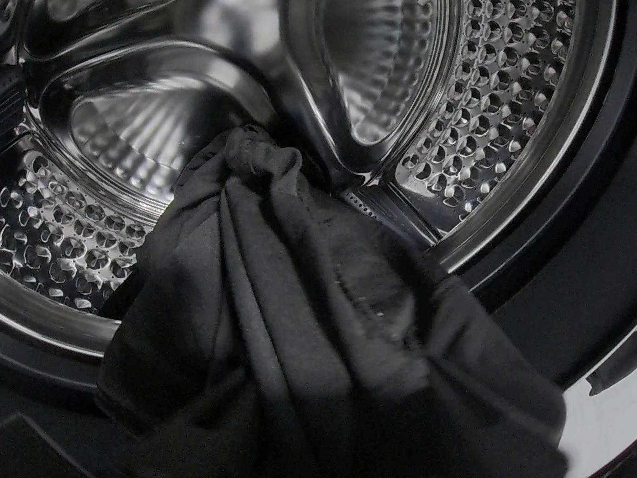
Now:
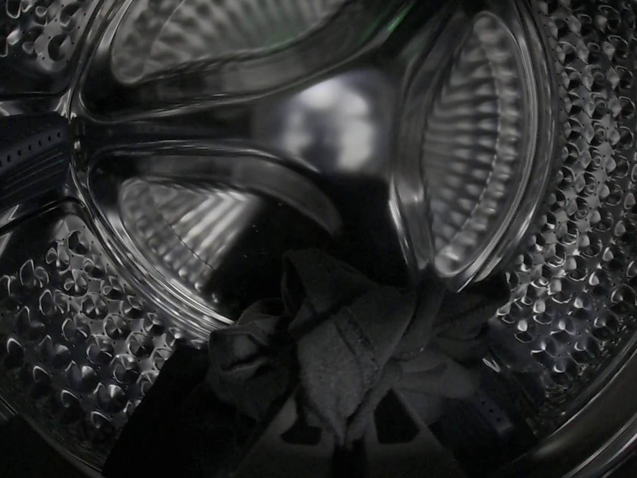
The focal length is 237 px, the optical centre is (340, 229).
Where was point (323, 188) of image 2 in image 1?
[237, 67]
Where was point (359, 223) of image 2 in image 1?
[273, 94]
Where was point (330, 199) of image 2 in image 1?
[244, 76]
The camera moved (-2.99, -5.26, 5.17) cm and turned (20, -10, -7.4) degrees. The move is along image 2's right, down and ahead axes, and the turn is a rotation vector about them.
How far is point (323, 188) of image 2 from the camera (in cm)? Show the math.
Match in image 1: (237, 67)
Lens distortion: too large to triangulate
Estimated depth ≈ 18.8 cm
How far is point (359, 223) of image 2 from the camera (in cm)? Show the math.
Match in image 1: (273, 94)
Lens distortion: too large to triangulate
Estimated depth ≈ 20.5 cm
